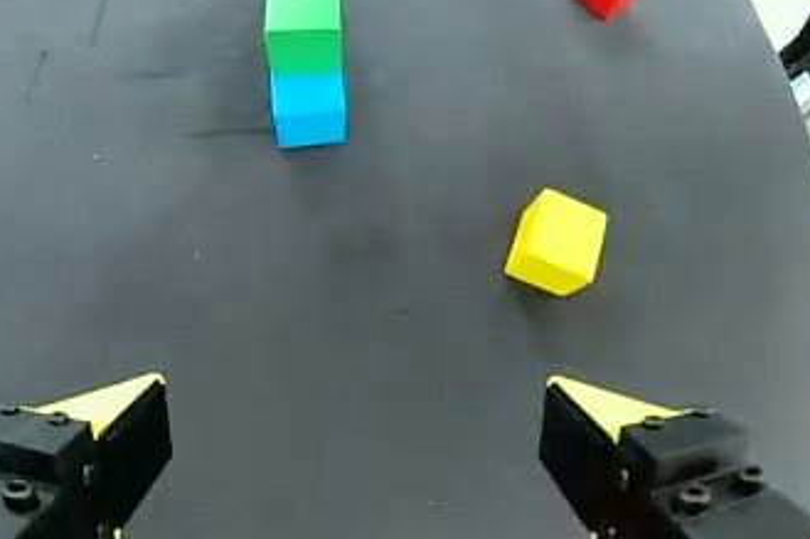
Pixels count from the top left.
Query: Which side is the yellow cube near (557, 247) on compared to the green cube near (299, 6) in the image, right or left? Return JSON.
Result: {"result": "right"}
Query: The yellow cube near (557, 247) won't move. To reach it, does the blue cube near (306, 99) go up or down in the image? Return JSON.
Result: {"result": "down"}
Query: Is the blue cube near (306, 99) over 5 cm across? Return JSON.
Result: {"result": false}
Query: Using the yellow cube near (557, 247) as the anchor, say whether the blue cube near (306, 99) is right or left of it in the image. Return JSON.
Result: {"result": "left"}
